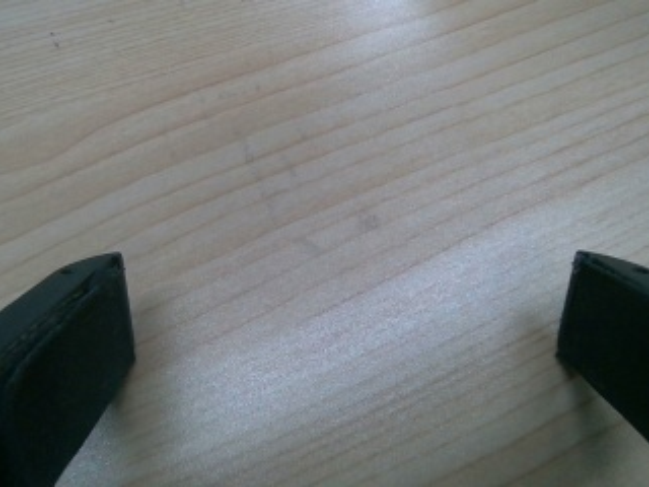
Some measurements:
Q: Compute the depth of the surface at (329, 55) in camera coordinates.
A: 13.8 cm
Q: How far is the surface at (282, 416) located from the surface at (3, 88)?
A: 12.7 cm
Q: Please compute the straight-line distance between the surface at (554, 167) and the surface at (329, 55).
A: 7.3 cm
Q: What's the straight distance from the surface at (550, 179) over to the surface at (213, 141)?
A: 9.2 cm
